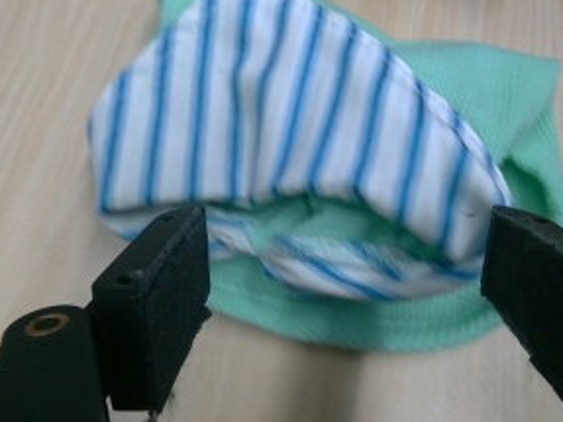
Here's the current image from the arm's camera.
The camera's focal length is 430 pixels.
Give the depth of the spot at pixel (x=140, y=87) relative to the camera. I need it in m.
about 0.149 m
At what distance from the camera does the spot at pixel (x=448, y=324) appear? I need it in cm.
about 15.1 cm
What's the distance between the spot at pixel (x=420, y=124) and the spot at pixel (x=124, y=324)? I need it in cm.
about 9.6 cm
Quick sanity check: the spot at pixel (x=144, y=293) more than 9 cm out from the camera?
no
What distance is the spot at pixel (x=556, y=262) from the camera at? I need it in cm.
about 7.2 cm
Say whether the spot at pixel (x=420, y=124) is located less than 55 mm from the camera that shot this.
no
